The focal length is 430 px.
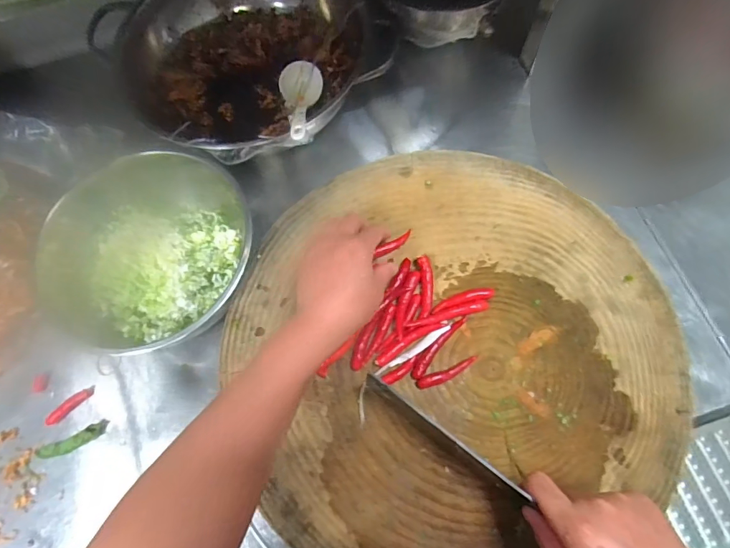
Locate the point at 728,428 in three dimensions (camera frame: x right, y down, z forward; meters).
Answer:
(1.023, 0.434, 1.201)

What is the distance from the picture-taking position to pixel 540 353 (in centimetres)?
43.3

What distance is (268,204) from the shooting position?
0.68 metres

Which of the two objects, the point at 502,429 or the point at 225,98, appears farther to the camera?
the point at 225,98

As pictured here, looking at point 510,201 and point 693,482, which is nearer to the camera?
point 510,201

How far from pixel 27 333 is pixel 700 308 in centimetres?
82.1

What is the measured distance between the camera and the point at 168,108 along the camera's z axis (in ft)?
2.00

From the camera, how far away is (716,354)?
499mm

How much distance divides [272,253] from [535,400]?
1.034 ft

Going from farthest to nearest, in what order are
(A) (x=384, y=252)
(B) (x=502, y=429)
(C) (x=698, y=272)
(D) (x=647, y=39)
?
(D) (x=647, y=39) → (C) (x=698, y=272) → (A) (x=384, y=252) → (B) (x=502, y=429)

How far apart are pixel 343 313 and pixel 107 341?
344 mm

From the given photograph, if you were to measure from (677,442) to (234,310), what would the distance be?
445 mm

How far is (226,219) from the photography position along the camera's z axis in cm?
57.2

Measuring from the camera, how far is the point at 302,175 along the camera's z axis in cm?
67.4

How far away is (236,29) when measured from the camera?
680 mm

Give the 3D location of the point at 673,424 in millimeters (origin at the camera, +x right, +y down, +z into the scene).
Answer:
(288, 140, 399)

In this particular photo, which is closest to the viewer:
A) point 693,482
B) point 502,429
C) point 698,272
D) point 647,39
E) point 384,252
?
point 502,429

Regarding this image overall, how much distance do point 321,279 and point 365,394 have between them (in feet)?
0.45

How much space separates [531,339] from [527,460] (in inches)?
4.56

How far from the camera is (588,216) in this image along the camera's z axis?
47.6 centimetres

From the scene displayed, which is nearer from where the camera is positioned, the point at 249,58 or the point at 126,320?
the point at 126,320

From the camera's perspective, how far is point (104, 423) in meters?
0.51

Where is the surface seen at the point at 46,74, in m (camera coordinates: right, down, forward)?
(-0.534, -0.336, 0.717)
